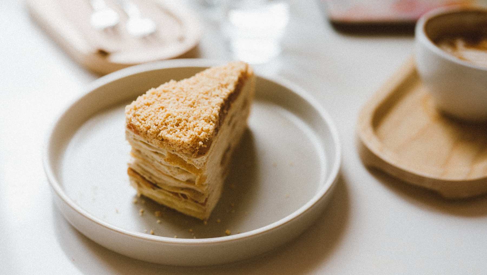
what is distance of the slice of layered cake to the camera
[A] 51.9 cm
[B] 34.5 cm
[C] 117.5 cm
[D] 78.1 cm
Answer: [B] 34.5 cm
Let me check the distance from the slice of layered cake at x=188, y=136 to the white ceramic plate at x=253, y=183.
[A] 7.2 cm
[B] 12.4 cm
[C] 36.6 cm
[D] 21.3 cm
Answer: [A] 7.2 cm
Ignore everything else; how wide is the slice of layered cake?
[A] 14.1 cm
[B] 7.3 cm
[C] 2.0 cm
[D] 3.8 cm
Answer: [B] 7.3 cm
